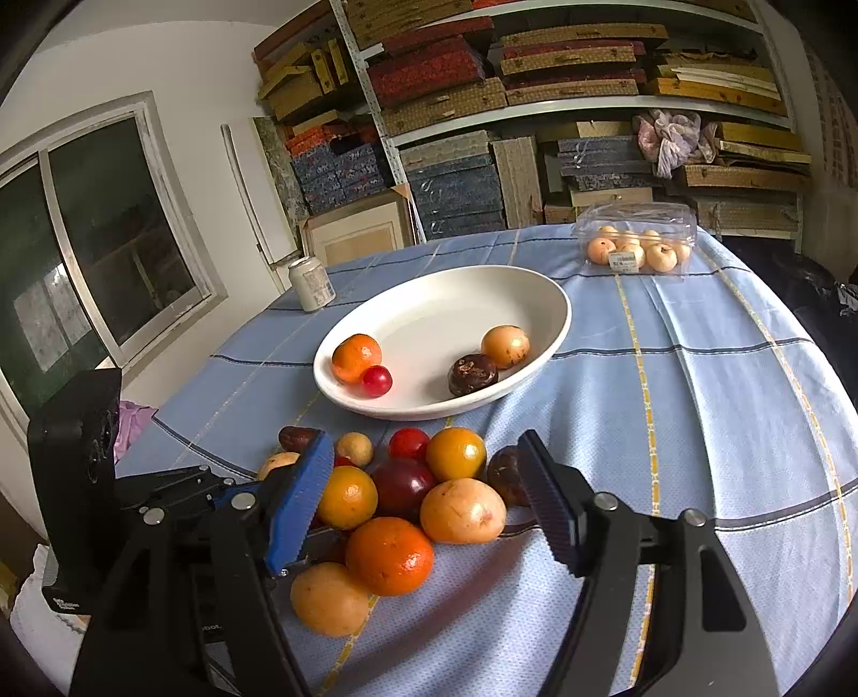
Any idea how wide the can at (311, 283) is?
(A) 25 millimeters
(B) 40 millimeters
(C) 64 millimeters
C
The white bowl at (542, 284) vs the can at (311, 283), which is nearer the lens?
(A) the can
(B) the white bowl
B
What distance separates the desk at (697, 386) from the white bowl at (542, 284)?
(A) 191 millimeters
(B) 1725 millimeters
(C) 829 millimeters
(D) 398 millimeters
A
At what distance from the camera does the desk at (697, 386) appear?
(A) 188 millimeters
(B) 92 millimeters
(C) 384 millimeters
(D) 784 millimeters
A
